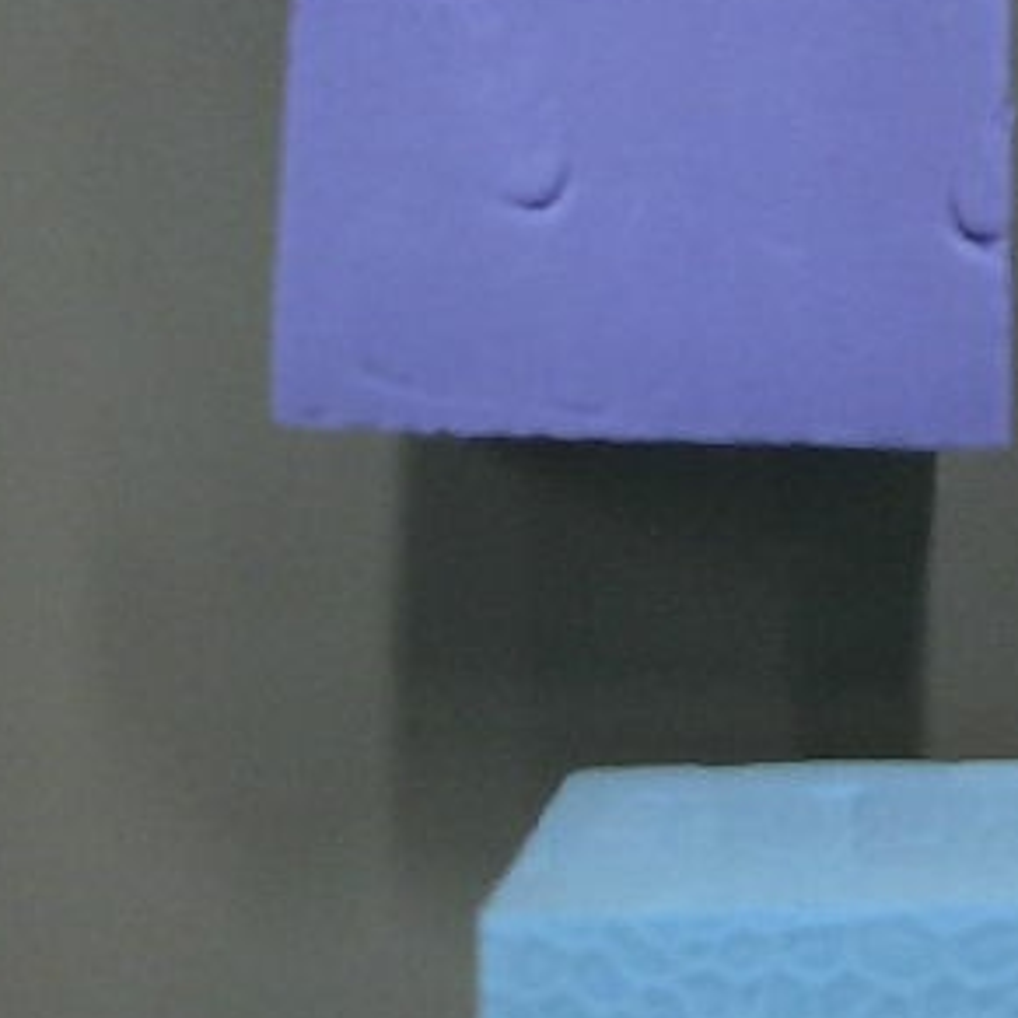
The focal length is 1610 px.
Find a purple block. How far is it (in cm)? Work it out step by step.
Position in the image: (645, 89)
Edges: (287, 78), (1007, 99)
Size in the image = √((1007 - 287)² + (99 - 78)²) = 720 px
Physical size ≈ 6.1 cm
Distance from the camera = focal length · physical size / size in the image = 1610 · 6.1 / 720 = 13.6 cm
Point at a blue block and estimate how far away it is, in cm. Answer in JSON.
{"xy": [900, 956], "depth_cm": 10.8}
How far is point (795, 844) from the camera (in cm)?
12.6
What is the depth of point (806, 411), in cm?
13.3
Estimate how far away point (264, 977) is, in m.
0.190
